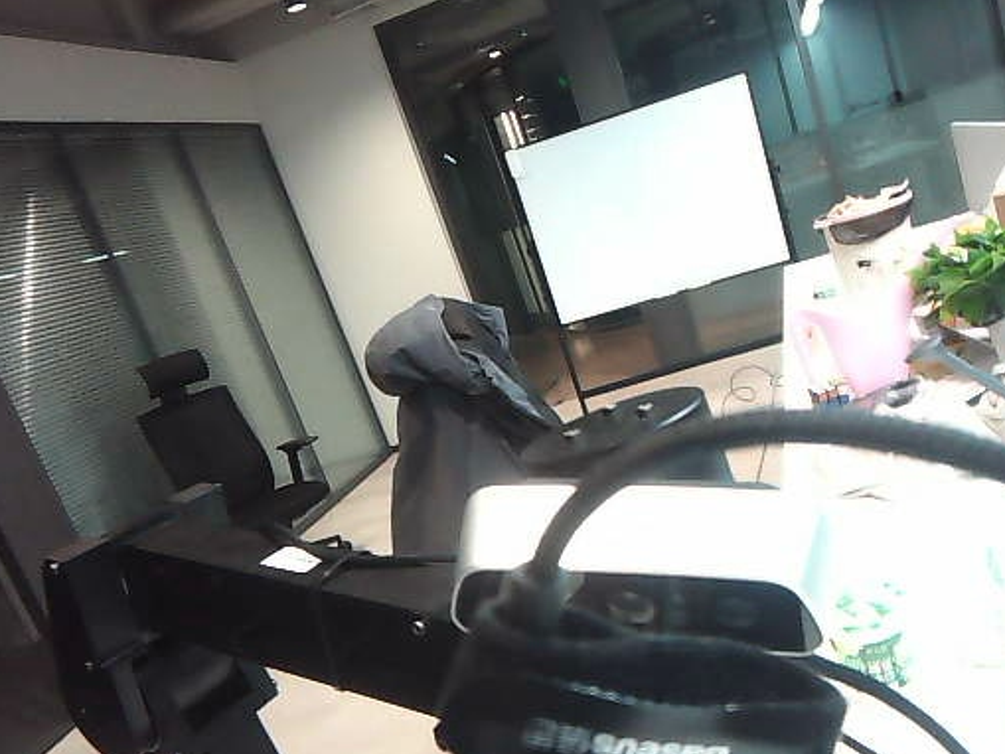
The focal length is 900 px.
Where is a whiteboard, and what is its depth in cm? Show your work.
Pixel: (650, 202)
Edge pixels: (536, 243), (767, 166)
Apparent size = sqrt((767 - 536)**2 + (243 - 166)**2) = 243 px
Real size ~ 118.2 cm
Depth = focal length * real size / apparent size = 900 * 118.2 / 243 = 437.8 cm
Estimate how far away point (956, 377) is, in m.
1.539
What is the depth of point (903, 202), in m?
2.450
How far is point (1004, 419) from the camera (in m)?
1.283
